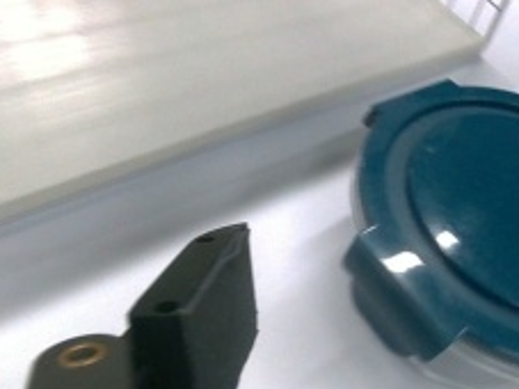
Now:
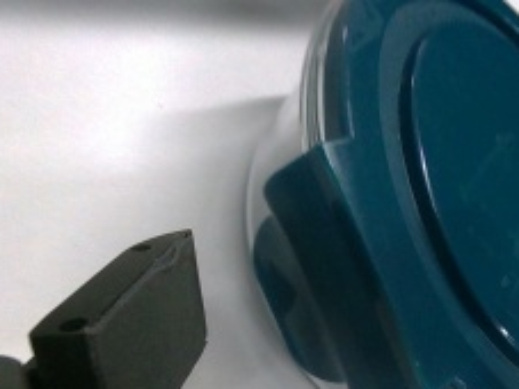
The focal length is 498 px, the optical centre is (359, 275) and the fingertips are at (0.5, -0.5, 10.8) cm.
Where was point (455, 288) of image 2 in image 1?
[471, 285]
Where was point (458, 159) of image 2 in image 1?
[453, 205]
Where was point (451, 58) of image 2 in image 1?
[442, 146]
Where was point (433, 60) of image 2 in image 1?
[426, 155]
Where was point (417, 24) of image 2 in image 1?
[412, 139]
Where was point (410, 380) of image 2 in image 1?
[440, 338]
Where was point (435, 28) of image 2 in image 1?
[426, 134]
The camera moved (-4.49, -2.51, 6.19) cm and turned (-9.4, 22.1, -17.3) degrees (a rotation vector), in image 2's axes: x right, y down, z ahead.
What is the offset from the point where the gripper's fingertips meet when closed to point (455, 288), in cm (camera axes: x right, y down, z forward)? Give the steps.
Same point in image 1: (471, 285)
Lens distortion: small
Without the rotation = (471, 285) rotated by (9.4, -22.1, 17.3) degrees = (283, 207)
Parallax in x = 283 - 455 = -172 px
Pixels from centre = 283 - 359 = -76 px
Depth = (focal length * move right - pixels from centre * move ahead) / parallax = (498 * (-4.49) - (-76) * 6.19) / (-172) = (-2236.02 - (-470.44)) / (-172) = -1765.58 / (-172) = 10.3 cm
Right of the camera = (x - centre x) * depth / focal length = (455 - 359) * 10.3 / 498 = 2.0 cm
Down from the camera = (y - centre y) * depth / focal length = (288 - 275) * 10.3 / 498 = 0.3 cm
From the fingertips = (right, down, depth) - fingertips = (2.0, 0.3, 10.3) - (0.5, -0.5, 10.8) = (1.5, 0.8, -0.5) cm
Between the fingers? yes
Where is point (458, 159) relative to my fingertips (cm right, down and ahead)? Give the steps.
Same point in image 1: (453, 205)
Lens distortion: small
Without the rotation = (453, 205) rotated by (9.4, -22.1, 17.3) degrees = (291, 123)
Parallax in x = 291 - 458 = -167 px
Pixels from centre = 291 - 359 = -68 px
Depth = (focal length * move right - pixels from centre * move ahead) / parallax = (498 * (-4.49) - (-68) * 6.19) / (-167) = (-2236.02 - (-420.92)) / (-167) = -1815.1 / (-167) = 10.9 cm
Right of the camera = (x - centre x) * depth / focal length = (458 - 359) * 10.9 / 498 = 2.2 cm
Down from the camera = (y - centre y) * depth / focal length = (159 - 275) * 10.9 / 498 = -2.5 cm
From the fingertips = (right, down, depth) - fingertips = (2.2, -2.5, 10.9) - (0.5, -0.5, 10.8) = (1.7, -2.0, 0.1) cm
Between the fingers? no
